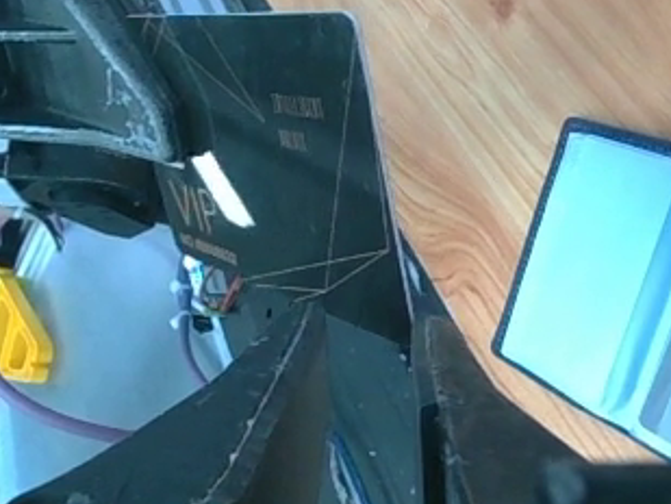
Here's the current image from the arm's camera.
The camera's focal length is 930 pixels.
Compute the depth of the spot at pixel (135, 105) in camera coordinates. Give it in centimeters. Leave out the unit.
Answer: 18.8
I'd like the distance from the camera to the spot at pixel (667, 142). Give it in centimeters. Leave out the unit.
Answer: 32.8
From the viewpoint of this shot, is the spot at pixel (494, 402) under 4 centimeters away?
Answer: no
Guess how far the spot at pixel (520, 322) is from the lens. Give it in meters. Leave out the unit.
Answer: 0.372
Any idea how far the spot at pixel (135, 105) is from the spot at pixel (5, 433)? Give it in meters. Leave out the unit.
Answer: 0.810
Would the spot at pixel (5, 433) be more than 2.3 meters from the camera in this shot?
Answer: no
